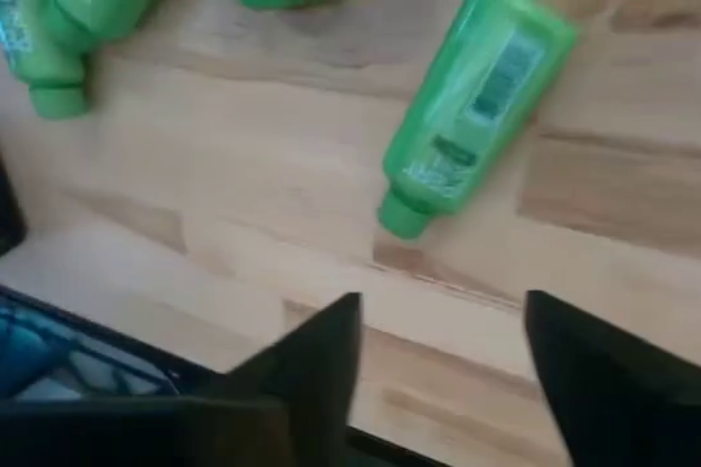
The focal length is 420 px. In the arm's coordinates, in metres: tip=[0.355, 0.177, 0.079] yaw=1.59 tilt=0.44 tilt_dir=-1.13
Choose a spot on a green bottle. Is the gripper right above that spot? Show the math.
Green bottle: at (474, 110)
Where the gripper would land: (513, 187)
Offset right in the picture ~ -0.012 m
Offset up in the picture ~ 0.036 m
Picture right, in the arm's axes = (cos(yaw), sin(yaw)) = (cos(1.59), sin(1.59)) = (-0.019, 1.000)
Picture up, in the arm's axes = (-sin(yaw), cos(yaw)) = (-1.000, -0.019)
Move = offset right * picture right + offset up * picture up = -0.012 * (-0.019, 1.000) + 0.036 * (-1.000, -0.019) = (-0.036, -0.013) m
Target = tip + move = (0.355, 0.177) + (-0.036, -0.013) = (0.319, 0.164) m
Length of the move = sqrt((-0.036)**2 + (-0.013)**2) = 0.038 m
Lined up (within 0.02 m)? 0.038 >= 0.02, so no
